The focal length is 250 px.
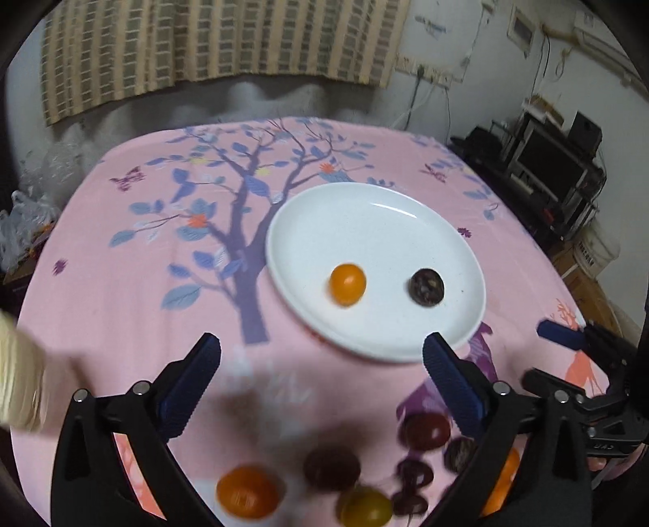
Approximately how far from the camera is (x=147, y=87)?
477mm

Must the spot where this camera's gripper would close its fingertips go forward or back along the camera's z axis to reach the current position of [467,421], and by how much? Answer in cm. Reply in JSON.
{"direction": "back", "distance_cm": 6.9}

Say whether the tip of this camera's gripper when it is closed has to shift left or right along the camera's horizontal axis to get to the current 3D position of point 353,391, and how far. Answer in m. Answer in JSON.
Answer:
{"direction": "right", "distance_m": 0.027}

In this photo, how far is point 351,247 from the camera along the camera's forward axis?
293 mm

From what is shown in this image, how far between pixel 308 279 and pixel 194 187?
227mm

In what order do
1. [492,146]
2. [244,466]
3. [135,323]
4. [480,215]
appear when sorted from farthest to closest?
[492,146], [480,215], [135,323], [244,466]

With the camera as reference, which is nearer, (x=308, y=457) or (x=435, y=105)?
(x=308, y=457)

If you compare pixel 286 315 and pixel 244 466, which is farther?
pixel 286 315

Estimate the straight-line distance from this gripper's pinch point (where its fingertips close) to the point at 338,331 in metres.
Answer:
0.089

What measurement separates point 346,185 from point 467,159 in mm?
1131

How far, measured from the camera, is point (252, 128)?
470mm

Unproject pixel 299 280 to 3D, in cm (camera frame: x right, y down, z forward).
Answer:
(-2.1, 1.3, 24.7)

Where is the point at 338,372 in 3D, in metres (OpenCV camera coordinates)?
(0.015, 0.090, 0.200)

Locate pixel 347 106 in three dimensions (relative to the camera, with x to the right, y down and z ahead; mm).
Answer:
(114, -695, 917)

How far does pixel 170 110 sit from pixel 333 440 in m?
1.084

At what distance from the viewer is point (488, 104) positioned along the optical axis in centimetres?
94.9

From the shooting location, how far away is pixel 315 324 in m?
0.189

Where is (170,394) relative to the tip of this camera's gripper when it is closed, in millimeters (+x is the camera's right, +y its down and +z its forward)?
(-49, 7, -68)

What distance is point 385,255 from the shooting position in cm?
29.5

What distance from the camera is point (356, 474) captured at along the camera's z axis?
124 millimetres

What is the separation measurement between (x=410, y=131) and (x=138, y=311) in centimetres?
129.3

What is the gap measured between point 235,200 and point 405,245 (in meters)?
0.235

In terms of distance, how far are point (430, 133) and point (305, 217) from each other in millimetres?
1186

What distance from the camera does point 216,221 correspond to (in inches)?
11.39

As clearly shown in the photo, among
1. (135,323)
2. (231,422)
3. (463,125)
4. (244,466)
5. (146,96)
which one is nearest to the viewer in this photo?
(244,466)

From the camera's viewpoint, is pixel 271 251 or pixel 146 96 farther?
pixel 146 96

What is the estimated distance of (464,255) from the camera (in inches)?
11.52
